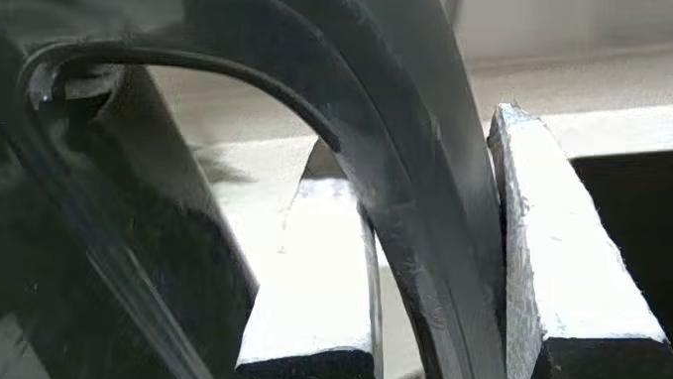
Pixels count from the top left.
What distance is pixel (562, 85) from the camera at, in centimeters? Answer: 47.7
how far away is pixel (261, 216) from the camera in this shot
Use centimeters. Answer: 47.0
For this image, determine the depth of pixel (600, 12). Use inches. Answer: 17.2
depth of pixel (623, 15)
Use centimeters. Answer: 43.8
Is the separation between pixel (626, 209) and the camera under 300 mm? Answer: No
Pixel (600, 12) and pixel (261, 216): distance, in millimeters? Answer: 280
